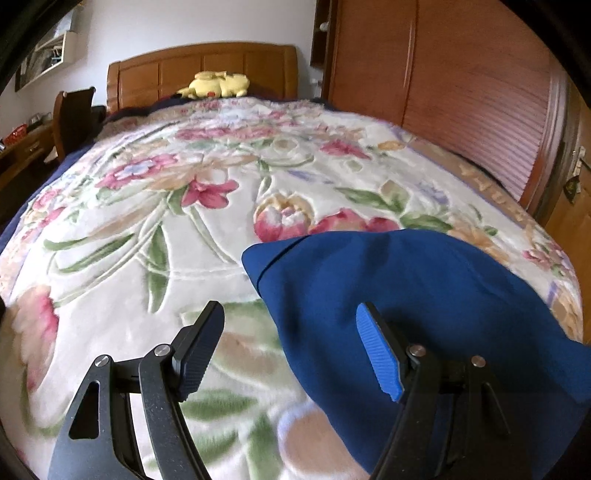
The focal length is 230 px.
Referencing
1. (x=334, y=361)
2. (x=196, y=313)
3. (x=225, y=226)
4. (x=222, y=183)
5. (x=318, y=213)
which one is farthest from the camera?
(x=222, y=183)

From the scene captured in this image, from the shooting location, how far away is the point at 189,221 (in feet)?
0.871

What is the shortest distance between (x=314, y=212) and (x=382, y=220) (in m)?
0.096

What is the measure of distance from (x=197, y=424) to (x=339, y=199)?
0.321m

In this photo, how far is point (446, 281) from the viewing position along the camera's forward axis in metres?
0.133

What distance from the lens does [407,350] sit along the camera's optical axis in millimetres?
70

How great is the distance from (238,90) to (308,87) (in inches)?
27.28

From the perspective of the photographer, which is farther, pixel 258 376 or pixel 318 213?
pixel 318 213

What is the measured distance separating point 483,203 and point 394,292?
477 millimetres

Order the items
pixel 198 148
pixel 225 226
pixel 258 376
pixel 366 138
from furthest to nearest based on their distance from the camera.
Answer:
pixel 366 138
pixel 198 148
pixel 225 226
pixel 258 376

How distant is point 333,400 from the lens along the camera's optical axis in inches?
3.64

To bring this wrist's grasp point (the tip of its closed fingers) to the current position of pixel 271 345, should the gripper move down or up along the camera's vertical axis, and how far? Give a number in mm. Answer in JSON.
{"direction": "down", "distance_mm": 38}

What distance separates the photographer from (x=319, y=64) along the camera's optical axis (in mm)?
1329

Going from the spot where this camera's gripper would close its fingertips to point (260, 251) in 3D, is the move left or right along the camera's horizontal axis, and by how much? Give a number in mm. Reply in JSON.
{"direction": "left", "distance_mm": 22}

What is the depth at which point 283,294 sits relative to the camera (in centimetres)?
13.9

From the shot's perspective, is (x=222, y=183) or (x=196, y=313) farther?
(x=222, y=183)

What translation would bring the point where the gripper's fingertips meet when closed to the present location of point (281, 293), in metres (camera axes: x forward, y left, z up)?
(0.009, 0.005, 0.007)

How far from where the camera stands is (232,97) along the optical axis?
1.122 m

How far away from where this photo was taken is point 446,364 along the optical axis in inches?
2.46

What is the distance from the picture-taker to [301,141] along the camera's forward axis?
0.556 m

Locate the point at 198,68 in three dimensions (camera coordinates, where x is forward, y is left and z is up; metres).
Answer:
(1.076, 0.607, 1.192)

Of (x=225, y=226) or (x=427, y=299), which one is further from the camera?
(x=225, y=226)

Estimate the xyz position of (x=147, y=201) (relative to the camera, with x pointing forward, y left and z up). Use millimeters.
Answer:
(298, 219, 72)

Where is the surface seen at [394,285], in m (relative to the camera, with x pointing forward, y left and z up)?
(0.135, -0.068, -0.024)

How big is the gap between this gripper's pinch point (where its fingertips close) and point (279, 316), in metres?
0.008

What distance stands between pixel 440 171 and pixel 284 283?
21.62 inches

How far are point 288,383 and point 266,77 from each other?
5.729 feet
